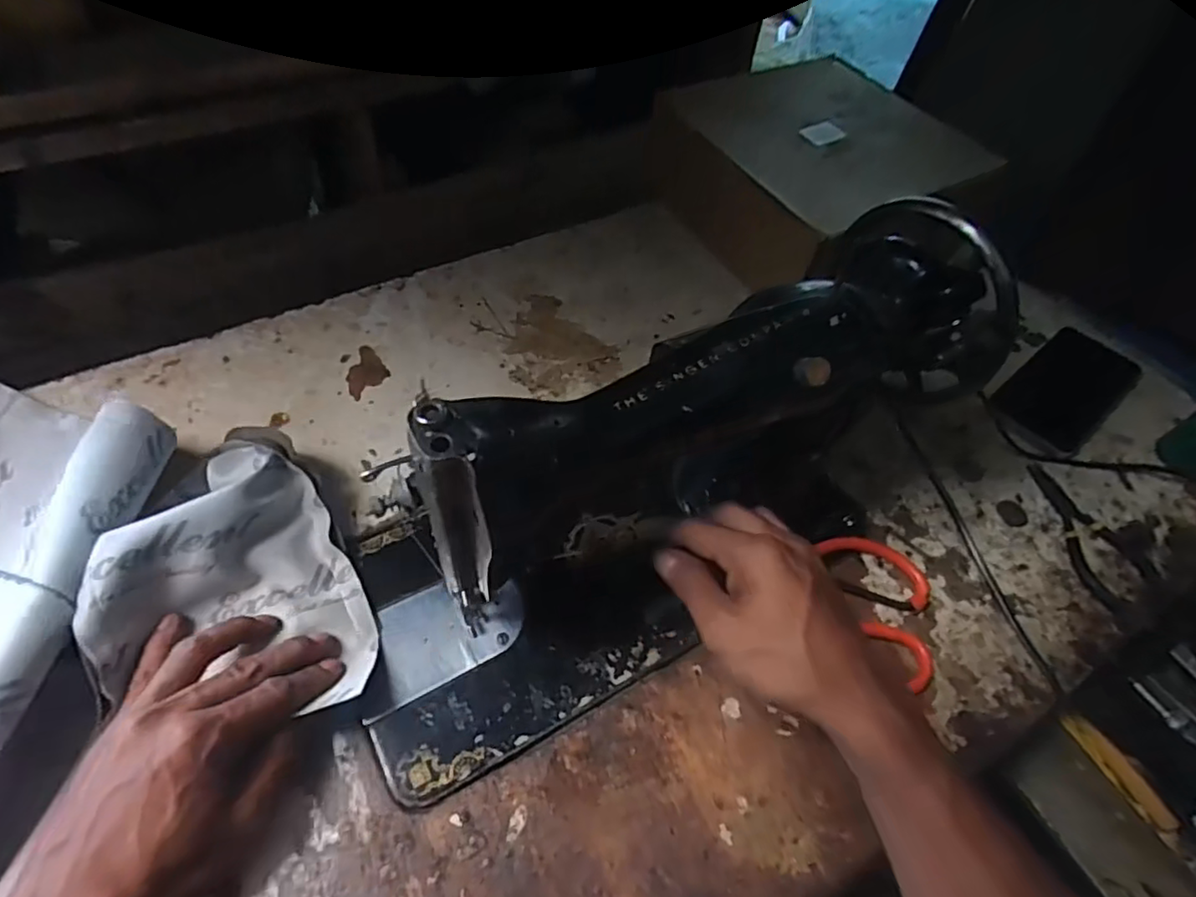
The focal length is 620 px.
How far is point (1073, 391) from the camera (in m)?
0.563
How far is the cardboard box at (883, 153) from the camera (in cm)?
65.8
